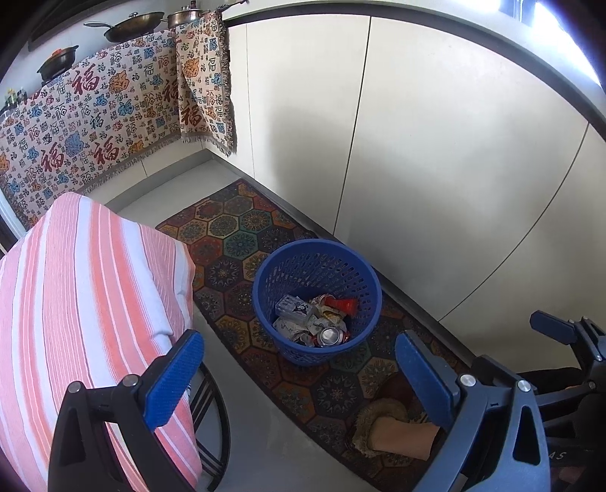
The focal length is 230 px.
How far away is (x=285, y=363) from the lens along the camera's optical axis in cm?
58.8

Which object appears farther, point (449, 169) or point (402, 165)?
point (402, 165)

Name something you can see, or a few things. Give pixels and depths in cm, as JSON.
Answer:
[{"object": "rug", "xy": [234, 242], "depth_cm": 82.8}]

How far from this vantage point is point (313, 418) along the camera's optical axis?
0.50 metres

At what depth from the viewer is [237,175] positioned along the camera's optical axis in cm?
107.3

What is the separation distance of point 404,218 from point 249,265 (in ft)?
1.67

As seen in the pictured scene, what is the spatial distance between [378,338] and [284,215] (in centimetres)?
58.1

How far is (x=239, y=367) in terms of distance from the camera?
1.890ft

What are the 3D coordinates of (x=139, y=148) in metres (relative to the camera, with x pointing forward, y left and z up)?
(0.791, 0.721, 0.504)

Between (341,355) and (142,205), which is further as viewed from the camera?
(142,205)

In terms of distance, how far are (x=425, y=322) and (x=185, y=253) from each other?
2.218ft

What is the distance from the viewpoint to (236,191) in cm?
100.1

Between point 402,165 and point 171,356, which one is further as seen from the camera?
point 402,165

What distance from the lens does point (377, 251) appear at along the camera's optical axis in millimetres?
634

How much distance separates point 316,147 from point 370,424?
72.1cm

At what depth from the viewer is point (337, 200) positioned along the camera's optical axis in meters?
0.64

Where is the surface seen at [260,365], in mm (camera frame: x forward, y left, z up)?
(581, 103, -291)

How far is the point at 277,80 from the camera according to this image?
1.642ft
